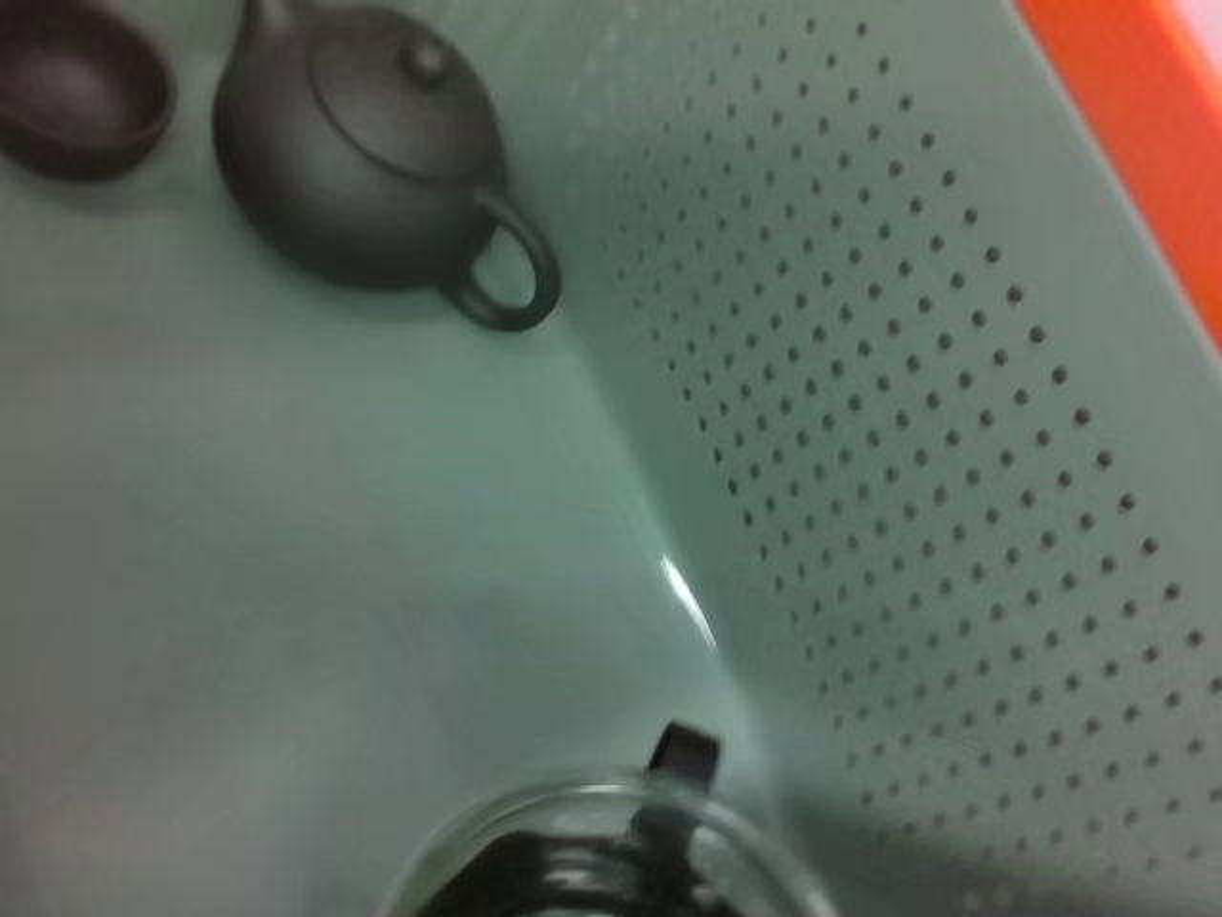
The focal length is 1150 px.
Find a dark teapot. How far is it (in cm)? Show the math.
Location: (354, 125)
Edge pixels: (360, 286), (435, 35)
Size in pixels = √((435 - 360)² + (286 - 35)²) = 262 px
True size ≈ 7.0 cm
Depth = focal length × true size / size in pixels = 1150 × 7.0 / 262 = 30.7 cm
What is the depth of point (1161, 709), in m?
0.25
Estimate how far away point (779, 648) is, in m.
0.32
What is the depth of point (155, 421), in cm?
27.9
